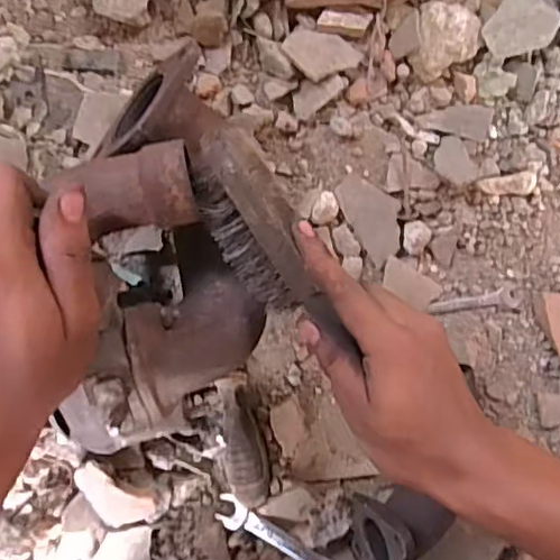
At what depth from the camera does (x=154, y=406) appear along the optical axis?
402mm

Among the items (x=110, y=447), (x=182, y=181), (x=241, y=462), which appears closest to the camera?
(x=182, y=181)

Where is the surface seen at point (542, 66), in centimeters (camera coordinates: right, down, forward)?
(20.8, -16.9, 47.0)

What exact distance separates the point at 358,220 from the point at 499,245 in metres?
0.118

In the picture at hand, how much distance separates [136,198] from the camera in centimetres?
36.7

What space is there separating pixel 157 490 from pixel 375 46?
37.6cm

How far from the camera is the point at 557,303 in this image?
1.588ft

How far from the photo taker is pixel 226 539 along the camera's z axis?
19.86 inches

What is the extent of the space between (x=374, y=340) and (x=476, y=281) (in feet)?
0.575

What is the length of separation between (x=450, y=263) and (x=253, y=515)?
9.79 inches

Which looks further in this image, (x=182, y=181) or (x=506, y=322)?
(x=506, y=322)

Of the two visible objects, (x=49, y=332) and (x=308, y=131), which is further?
(x=308, y=131)

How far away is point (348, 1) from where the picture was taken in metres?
0.459

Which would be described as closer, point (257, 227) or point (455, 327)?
point (257, 227)

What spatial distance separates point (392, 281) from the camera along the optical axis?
0.487 meters

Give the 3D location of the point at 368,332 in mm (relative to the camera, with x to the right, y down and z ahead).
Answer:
(50, 29, 354)

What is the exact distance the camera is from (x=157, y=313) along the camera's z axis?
15.71 inches

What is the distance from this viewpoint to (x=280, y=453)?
0.497m

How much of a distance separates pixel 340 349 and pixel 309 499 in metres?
0.172

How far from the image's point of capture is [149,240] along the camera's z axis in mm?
495

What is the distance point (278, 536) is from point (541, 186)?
0.346 m

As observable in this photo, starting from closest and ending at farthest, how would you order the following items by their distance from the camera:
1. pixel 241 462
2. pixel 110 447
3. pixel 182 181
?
pixel 182 181 < pixel 110 447 < pixel 241 462

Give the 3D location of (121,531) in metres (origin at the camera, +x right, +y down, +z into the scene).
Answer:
(-0.116, 0.187, 0.505)
